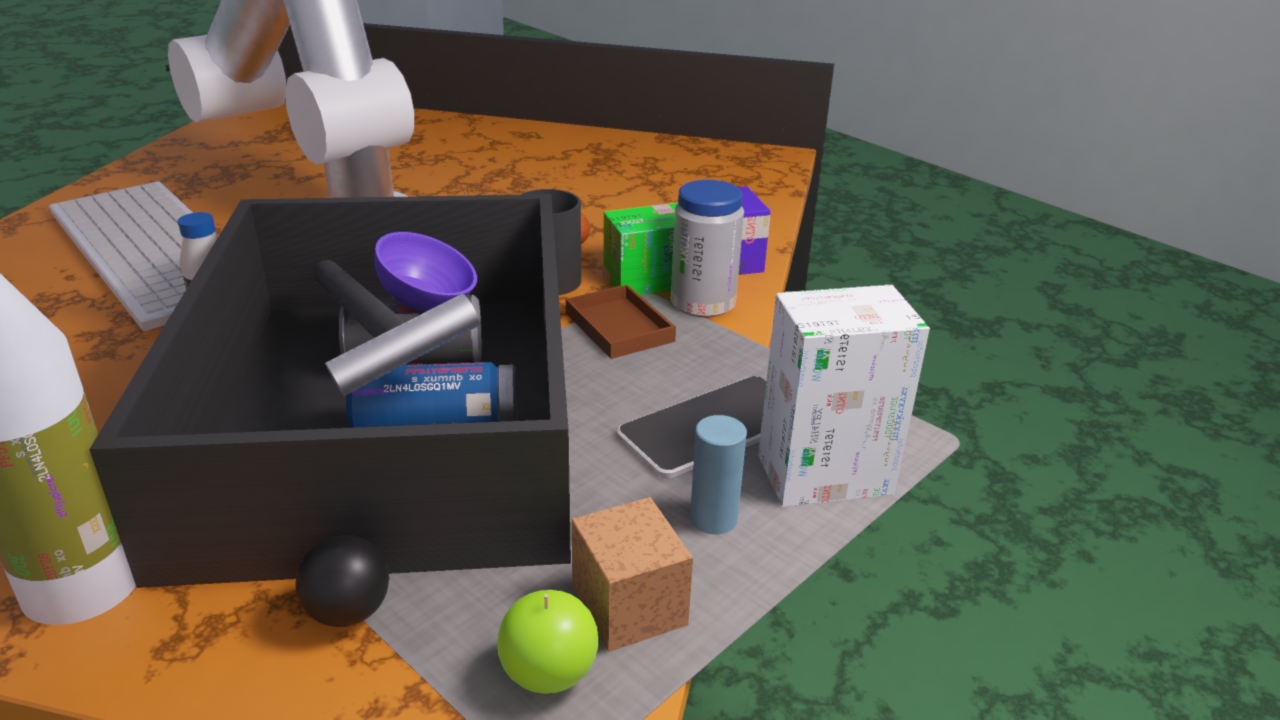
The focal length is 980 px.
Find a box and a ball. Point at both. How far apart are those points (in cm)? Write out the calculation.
Box: at (839, 393), depth ≈ 71.8 cm
Ball: at (342, 581), depth ≈ 62.0 cm
Gap in the image plane ≈ 35.4 cm
Depth gap = 71.8 - 62.0 = 9.8 cm
Total distance = sqrt(gap in the image plane^2 + depth gap^2) = sqrt(35.4^2 + 9.8^2) = 36.7 cm
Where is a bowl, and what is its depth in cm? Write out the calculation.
Pixel: (422, 270)
Opposite edges: (375, 249), (467, 295)
Span in the image = sqrt((467 - 375)^2 + (295 - 249)^2) = 103 px
Physical span ≈ 9.0 cm
Depth = focal length * physical span / span in the image = 980 * 9.0 / 103 = 85.6 cm
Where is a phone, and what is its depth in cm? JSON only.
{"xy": [678, 421], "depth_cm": 84.7}
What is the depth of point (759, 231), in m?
1.083
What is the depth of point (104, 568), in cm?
64.9
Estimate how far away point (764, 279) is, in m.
1.099
